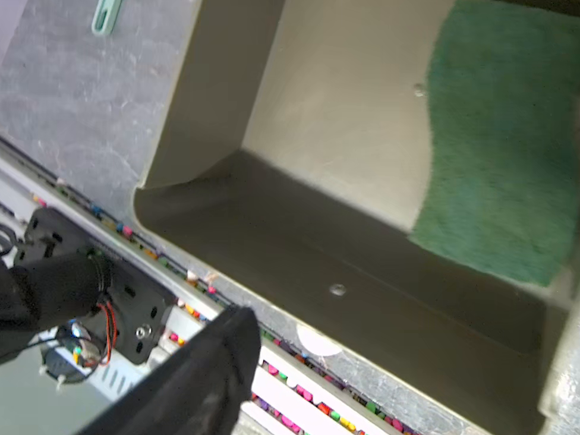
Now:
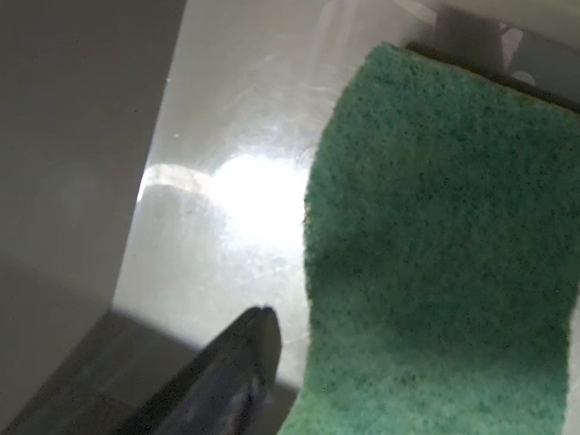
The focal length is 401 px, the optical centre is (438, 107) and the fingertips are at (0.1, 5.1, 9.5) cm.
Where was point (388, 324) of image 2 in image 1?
[471, 136]
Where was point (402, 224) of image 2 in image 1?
[473, 80]
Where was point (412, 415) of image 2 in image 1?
[488, 191]
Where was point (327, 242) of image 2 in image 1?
[437, 96]
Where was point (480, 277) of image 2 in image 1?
[516, 103]
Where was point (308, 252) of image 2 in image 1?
[428, 103]
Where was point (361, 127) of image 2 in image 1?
[452, 35]
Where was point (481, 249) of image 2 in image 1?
[515, 87]
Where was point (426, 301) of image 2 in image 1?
[489, 120]
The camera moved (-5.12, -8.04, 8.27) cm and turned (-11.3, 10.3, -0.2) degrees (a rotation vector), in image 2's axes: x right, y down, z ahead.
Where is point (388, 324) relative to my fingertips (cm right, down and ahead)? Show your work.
Same point in image 1: (471, 136)
Lens distortion: small
Without the rotation = (471, 136) rotated by (11.3, -10.3, 0.2) degrees = (398, 56)
Parallax in y = 56 - 324 = -268 px
Pixels from centre = 56 - 107 = -51 px
Depth = (focal length × move down - pixels from centre × move ahead) / parallax = (401 × (-8.04) - (-51) × 8.27) / (-268) = (-3224.04 - (-421.77)) / (-268) = -2802.27 / (-268) = 10.5 cm
Right of the camera ≈ -1.3 cm
Down from the camera ≈ 5.4 cm
From the fingertips = (right, down, depth) - fingertips = (-1.3, 5.4, 10.5) - (0.1, 5.1, 9.5) = (-1.4, 0.3, 1.0) cm
Would closing now pinch that exact spot? maybe
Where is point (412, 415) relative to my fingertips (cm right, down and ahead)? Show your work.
Same point in image 1: (488, 191)
Lens distortion: small
Without the rotation = (488, 191) rotated by (11.3, -10.3, 0.2) degrees = (415, 110)
Parallax in y = 110 - 415 = -305 px
Pixels from centre = 110 - 107 = 3 px
Depth = (focal length × move down - pixels from centre × move ahead) / parallax = (401 × (-8.04) - 3 × 8.27) / (-305) = (-3224.04 - 24.81) / (-305) = -3248.85 / (-305) = 10.7 cm
Right of the camera ≈ -0.7 cm
Down from the camera ≈ 7.7 cm
From the fingertips = (right, down, depth) - fingertips = (-0.7, 7.7, 10.7) - (0.1, 5.1, 9.5) = (-0.8, 2.6, 1.2) cm
Would closing now pinch that exact spot? no
